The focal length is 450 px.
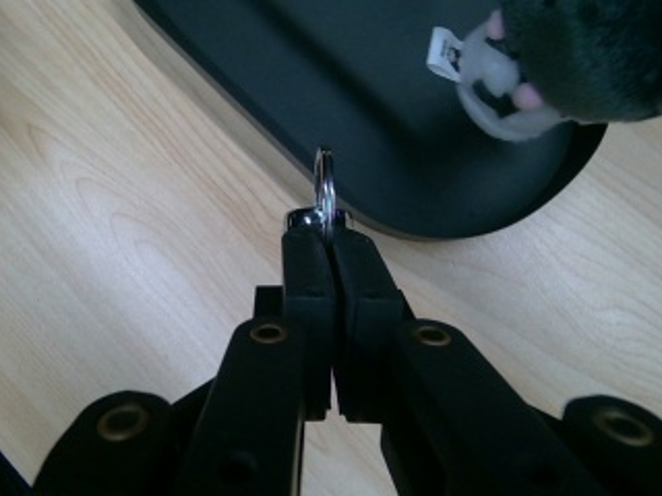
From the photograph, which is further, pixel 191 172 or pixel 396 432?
pixel 191 172

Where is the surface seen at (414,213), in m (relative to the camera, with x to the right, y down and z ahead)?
(0.044, -0.018, 0.245)

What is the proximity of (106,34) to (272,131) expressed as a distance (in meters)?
0.117

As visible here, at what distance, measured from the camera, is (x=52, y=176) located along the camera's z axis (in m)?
0.243

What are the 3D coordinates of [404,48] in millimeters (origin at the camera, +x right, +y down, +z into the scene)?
(39, -109, 248)

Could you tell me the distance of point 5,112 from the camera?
0.245 metres

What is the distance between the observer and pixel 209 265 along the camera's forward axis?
241 mm

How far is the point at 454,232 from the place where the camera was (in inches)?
9.57

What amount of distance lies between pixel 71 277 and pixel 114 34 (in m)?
0.144

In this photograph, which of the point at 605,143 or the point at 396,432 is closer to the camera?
the point at 396,432

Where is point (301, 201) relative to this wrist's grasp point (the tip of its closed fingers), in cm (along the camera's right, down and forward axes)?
(-1.4, -3.2, 13.2)

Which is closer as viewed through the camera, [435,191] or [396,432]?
[396,432]

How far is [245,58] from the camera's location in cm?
24.8

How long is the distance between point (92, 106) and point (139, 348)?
14.1 centimetres

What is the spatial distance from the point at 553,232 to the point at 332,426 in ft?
0.504

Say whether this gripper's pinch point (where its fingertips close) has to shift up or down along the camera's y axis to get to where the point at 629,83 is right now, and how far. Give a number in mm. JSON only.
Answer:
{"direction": "up", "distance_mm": 54}

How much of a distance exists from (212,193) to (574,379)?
0.212 meters

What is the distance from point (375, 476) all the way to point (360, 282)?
0.189 meters

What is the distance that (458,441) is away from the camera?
0.177 ft

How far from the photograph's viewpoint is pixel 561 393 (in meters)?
0.240

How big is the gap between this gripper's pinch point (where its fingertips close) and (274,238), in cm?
13.4

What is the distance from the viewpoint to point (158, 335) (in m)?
0.238

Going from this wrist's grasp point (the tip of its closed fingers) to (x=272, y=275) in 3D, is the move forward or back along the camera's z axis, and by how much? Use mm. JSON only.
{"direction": "forward", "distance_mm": 129}

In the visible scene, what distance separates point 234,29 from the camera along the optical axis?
248 millimetres

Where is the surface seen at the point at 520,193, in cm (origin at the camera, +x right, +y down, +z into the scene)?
(9.8, -2.9, 24.5)
